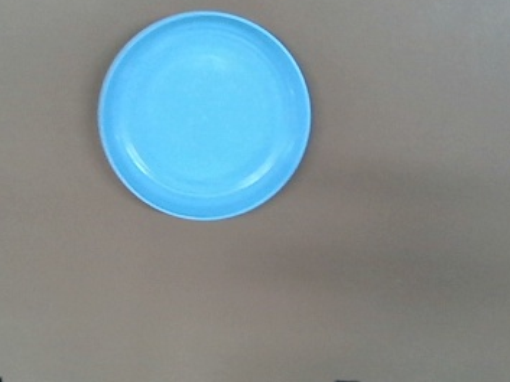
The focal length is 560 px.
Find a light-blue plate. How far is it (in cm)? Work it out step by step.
Position in the image: (204, 98)
Endpoints: (98, 116), (309, 116)
Size in pixels = 309 - 98 = 211 px
Real size ≈ 19.9 cm
Depth = focal length × real size / size in pixels = 560 × 19.9 / 211 = 52.8 cm
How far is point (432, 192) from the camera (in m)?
0.57
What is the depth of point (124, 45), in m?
0.53
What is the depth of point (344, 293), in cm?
60.4
